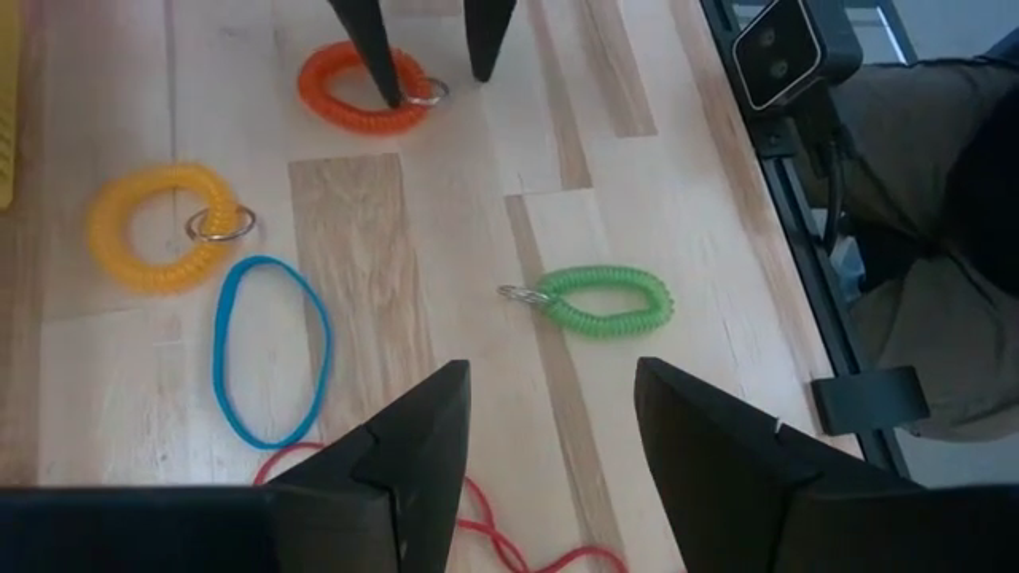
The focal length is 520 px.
Query: Which side border of the image, left or right, has more space between it and the orange coil @ <335, 61>?
(a) left (b) right
Result: b
Query: If a printer prints this photo starting from its bottom edge, which of the yellow-orange coil @ <156, 279> or the orange coil @ <335, 61> gets printed first?
(a) the orange coil (b) the yellow-orange coil
Result: b
Query: Is the claim 'the orange coil @ <335, 61> is not on the left side of the photo' correct?
(a) yes (b) no
Result: b
Query: Trimming the image from the top edge downward, which of the orange coil @ <335, 61> or the green coil @ <631, 323> stays visible longer?
(a) the green coil (b) the orange coil
Result: a
